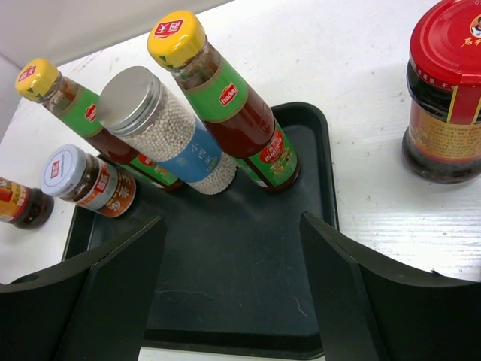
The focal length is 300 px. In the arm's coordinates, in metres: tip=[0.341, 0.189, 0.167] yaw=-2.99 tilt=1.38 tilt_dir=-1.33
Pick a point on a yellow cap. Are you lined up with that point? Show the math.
Yellow cap: pixel (176, 40)
Going straight down, the gripper lands at: (306, 272)
Gap right in the image: about -0.010 m
Gap up in the image: about 0.087 m
Image right, in the arm's axes = (cos(yaw), sin(yaw)) = (cos(-2.99), sin(-2.99)) = (-0.989, -0.151)
Image up, in the arm's axes = (-sin(yaw), cos(yaw)) = (0.151, -0.989)
Move = gap right * image right + gap up * image up = -0.010 * (-0.989, -0.151) + 0.087 * (0.151, -0.989) = (0.023, -0.085) m
New position = tip + move = (0.341, 0.189) + (0.023, -0.085) = (0.364, 0.104) m
Distance to move = sqrt(0.023^2 + (-0.085)^2) = 0.088 m
Lined up (within 0.02 m)? 0.088 >= 0.02, so no
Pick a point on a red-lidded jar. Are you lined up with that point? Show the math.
Red-lidded jar: pixel (441, 141)
Going straight down, the gripper lands at: (306, 272)
Gap right in the image: about 0.116 m
Gap up in the image: about 0.060 m
Image right, in the arm's axes = (cos(yaw), sin(yaw)) = (cos(-2.99), sin(-2.99)) = (-0.989, -0.151)
Image up, in the arm's axes = (-sin(yaw), cos(yaw)) = (0.151, -0.989)
Move = gap right * image right + gap up * image up = 0.116 * (-0.989, -0.151) + 0.060 * (0.151, -0.989) = (-0.106, -0.077) m
New position = tip + move = (0.341, 0.189) + (-0.106, -0.077) = (0.235, 0.112) m
Distance to move = sqrt((-0.106)^2 + (-0.077)^2) = 0.131 m
Lined up (within 0.02 m)? 0.131 >= 0.02, so no
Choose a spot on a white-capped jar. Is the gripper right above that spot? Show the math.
White-capped jar: pixel (137, 109)
Going straight down, the gripper lands at: (306, 272)
Gap right in the image: about -0.074 m
Gap up in the image: about 0.096 m
Image right, in the arm's axes = (cos(yaw), sin(yaw)) = (cos(-2.99), sin(-2.99)) = (-0.989, -0.151)
Image up, in the arm's axes = (-sin(yaw), cos(yaw)) = (0.151, -0.989)
Move = gap right * image right + gap up * image up = -0.074 * (-0.989, -0.151) + 0.096 * (0.151, -0.989) = (0.088, -0.084) m
New position = tip + move = (0.341, 0.189) + (0.088, -0.084) = (0.429, 0.105) m
Distance to move = sqrt(0.088^2 + (-0.084)^2) = 0.122 m
Lined up (within 0.02 m)? 0.122 >= 0.02, so no
